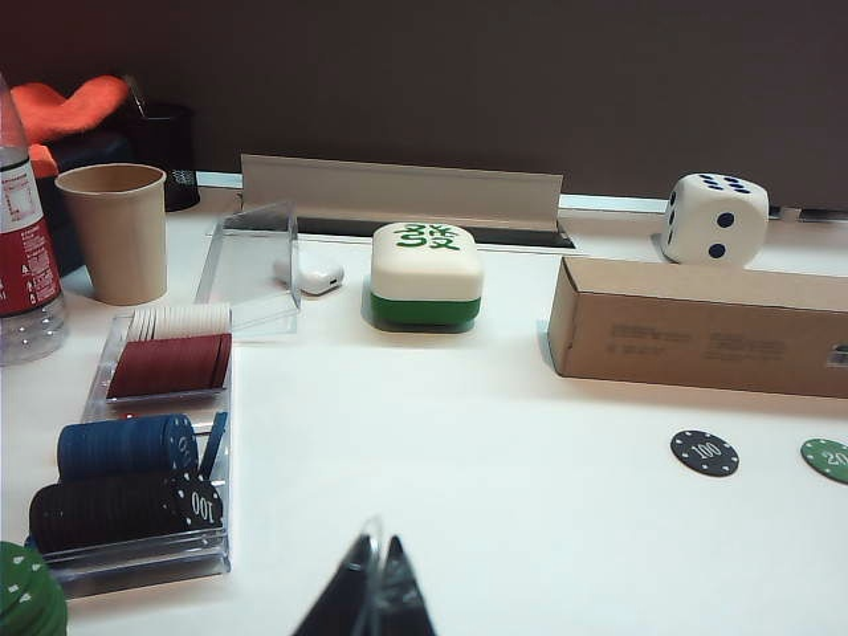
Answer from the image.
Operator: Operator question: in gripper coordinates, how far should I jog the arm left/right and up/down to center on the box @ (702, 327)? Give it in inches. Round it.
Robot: To line the gripper up with the box @ (702, 327) in its own frame, it should move 7 inches right and 5 inches down.
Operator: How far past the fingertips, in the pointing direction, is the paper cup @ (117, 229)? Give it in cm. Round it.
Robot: Roughly 35 centimetres ahead of the tips.
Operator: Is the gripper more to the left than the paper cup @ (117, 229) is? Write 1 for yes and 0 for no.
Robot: 0
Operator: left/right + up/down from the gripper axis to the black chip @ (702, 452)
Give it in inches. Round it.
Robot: Move 7 inches right and 7 inches down.
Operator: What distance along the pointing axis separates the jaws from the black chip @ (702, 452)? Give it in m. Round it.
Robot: Around 0.22 metres forward.
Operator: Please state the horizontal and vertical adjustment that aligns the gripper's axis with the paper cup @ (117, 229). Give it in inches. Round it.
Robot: You'd move 9 inches left and 3 inches down.
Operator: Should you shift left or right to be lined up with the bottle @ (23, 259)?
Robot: Easy: left.
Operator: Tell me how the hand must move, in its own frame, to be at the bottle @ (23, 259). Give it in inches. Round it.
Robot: It's 10 inches left, 3 inches down and 11 inches forward in the gripper's frame.
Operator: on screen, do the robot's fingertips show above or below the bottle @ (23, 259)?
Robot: In the image, the robot's fingertips are below the bottle @ (23, 259).
